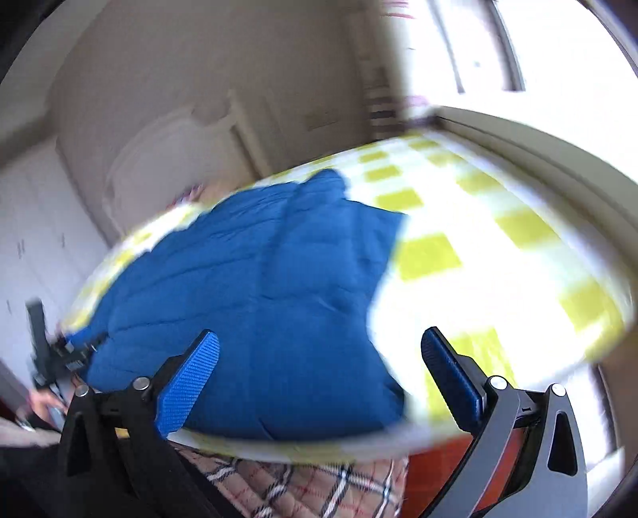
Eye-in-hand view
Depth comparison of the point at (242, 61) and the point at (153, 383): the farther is the point at (242, 61).
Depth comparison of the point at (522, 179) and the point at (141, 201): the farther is the point at (141, 201).
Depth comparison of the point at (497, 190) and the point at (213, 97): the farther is the point at (213, 97).
